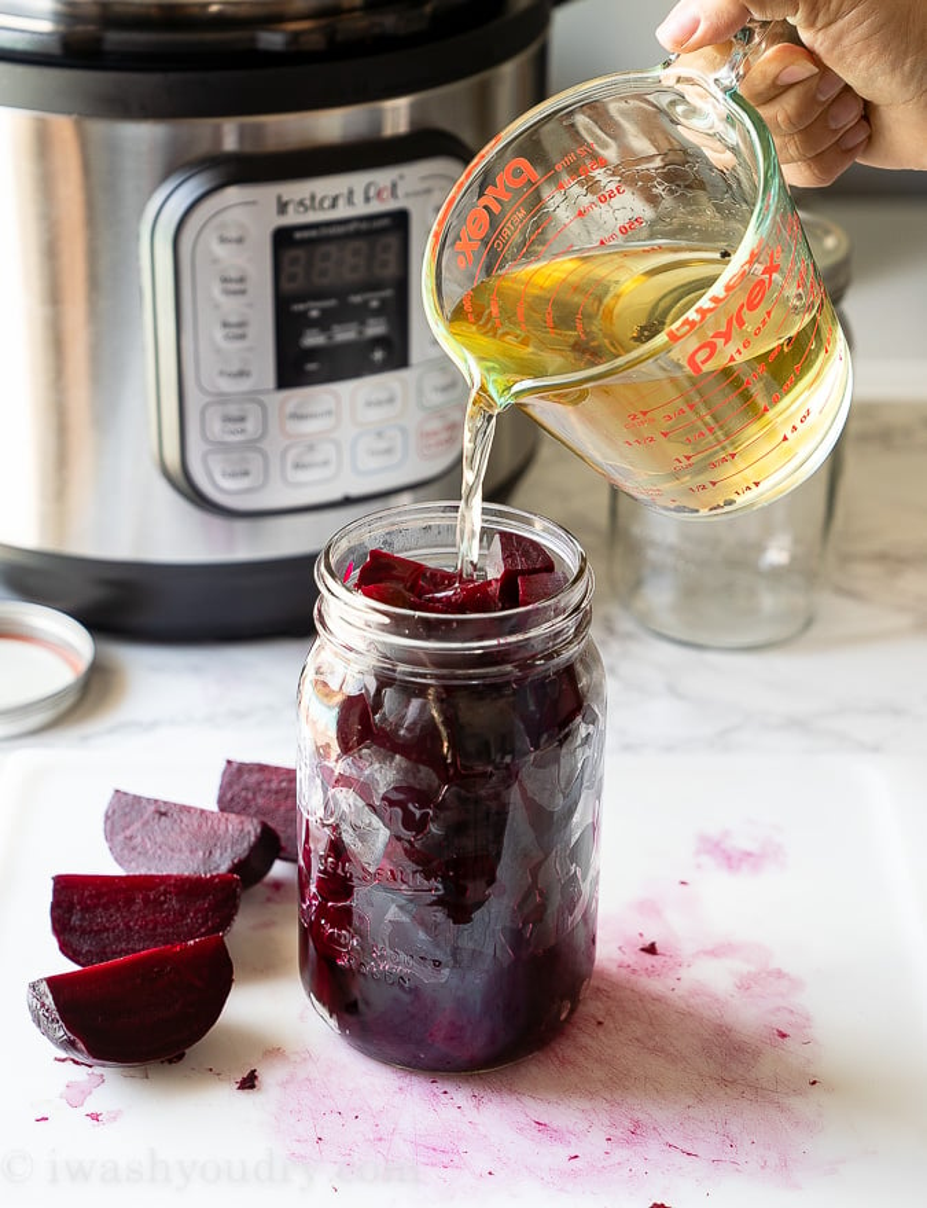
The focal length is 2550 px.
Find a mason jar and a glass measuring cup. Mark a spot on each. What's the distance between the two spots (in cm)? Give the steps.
Mason jar: at (451, 804), depth ~ 74.1 cm
Glass measuring cup: at (646, 287), depth ~ 78.5 cm
Gap across the image ~ 16.7 cm
Depth gap = 78.5 - 74.1 = 4.4 cm
Distance = sqrt(gap across the image**2 + depth gap**2) = sqrt(16.7**2 + 4.4**2) = 17.3 cm
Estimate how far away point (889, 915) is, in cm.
86.1
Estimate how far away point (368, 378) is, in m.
0.965
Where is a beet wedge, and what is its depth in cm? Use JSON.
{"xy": [135, 1003], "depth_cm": 77.5}
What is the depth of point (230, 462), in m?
0.960
